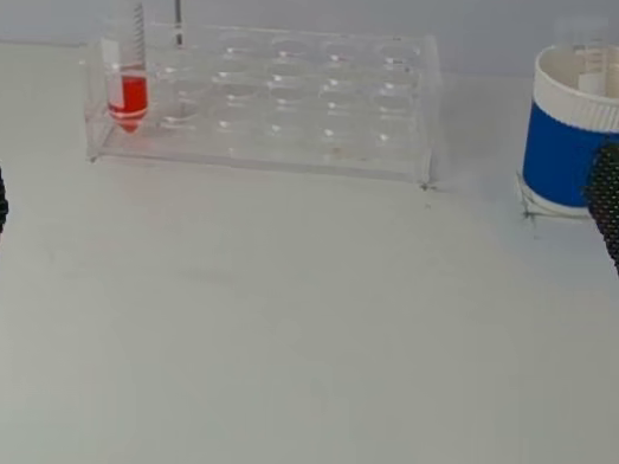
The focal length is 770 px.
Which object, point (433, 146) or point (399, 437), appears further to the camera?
point (433, 146)

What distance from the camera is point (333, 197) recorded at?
513 millimetres

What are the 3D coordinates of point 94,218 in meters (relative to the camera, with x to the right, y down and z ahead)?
(-0.138, -0.009, 0.480)

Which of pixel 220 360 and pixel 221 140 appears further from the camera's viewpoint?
pixel 221 140

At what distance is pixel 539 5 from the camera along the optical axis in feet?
2.060

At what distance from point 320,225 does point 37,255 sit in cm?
17.4

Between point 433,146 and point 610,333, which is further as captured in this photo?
point 433,146

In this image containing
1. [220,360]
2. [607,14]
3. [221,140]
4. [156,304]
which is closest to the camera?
[220,360]

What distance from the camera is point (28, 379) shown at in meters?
0.376

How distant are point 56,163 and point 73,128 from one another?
4.6 centimetres

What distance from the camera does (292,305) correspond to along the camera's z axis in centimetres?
43.1

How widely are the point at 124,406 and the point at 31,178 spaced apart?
210 mm

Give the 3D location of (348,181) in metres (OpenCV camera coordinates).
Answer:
(0.025, -0.034, 0.529)

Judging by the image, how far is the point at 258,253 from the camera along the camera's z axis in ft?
1.522

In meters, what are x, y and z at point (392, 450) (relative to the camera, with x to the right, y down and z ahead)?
(0.037, 0.100, 0.362)

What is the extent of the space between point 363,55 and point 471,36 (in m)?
0.131

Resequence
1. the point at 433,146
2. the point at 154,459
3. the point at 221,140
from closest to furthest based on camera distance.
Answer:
1. the point at 154,459
2. the point at 221,140
3. the point at 433,146

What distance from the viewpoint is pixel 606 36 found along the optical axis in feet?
2.108

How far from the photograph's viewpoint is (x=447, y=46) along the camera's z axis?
0.655m

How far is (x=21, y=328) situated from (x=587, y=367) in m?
0.296

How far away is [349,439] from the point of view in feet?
1.196

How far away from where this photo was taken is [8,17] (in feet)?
2.163

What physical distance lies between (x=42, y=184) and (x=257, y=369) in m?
0.215
